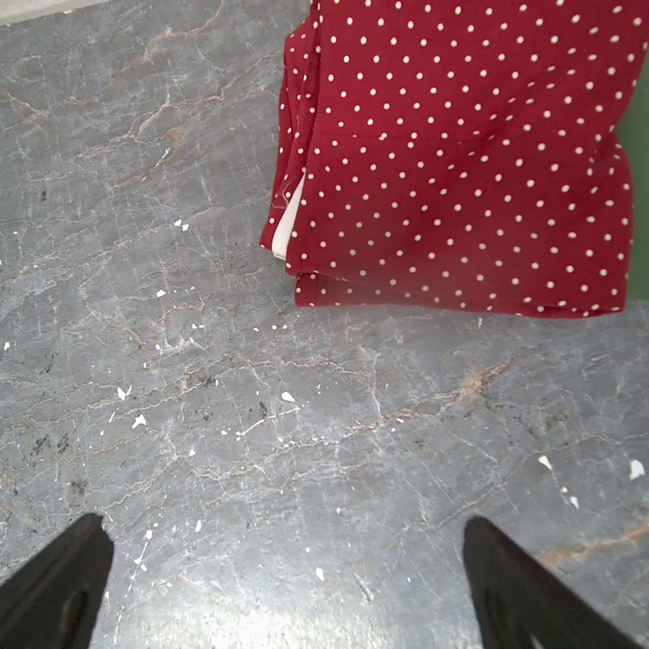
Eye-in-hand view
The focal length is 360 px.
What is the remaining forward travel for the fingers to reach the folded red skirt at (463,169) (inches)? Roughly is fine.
About 6 inches.
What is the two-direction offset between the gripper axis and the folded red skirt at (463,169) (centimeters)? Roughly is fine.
The gripper should go 9 centimeters right and 7 centimeters up.
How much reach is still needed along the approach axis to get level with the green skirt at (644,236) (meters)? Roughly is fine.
Roughly 0.17 meters.
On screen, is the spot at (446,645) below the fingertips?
Yes.
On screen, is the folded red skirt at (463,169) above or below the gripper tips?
The folded red skirt at (463,169) appears above the gripper tips in the picture.
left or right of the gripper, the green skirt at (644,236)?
Right, no doubt.
